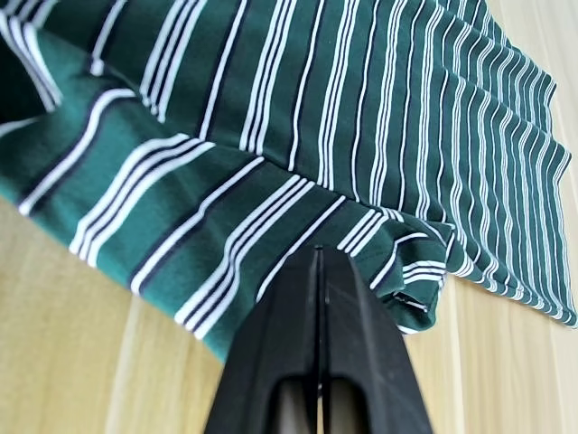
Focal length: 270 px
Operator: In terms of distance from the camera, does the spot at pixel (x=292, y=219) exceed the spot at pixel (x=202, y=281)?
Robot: Yes
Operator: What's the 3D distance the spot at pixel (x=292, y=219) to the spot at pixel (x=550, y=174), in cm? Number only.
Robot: 36.7
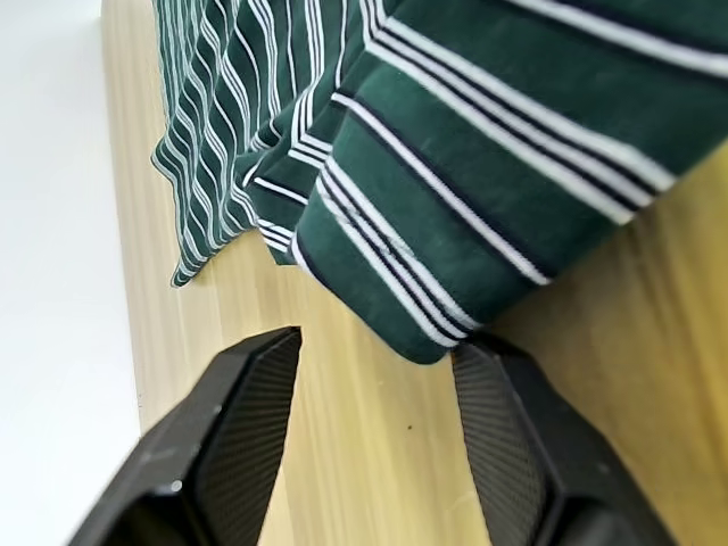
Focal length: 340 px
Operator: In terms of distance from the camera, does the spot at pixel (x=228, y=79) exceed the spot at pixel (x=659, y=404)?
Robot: Yes
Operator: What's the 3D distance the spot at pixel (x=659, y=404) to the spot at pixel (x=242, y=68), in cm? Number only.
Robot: 21.8
